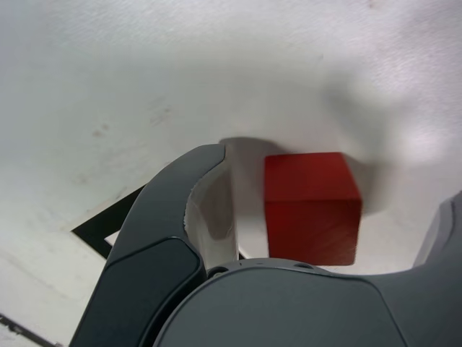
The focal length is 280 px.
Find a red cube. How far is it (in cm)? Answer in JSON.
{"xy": [312, 193], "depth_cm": 11.8}
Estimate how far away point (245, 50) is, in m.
0.125
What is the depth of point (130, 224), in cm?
8.0
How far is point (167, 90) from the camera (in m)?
0.139
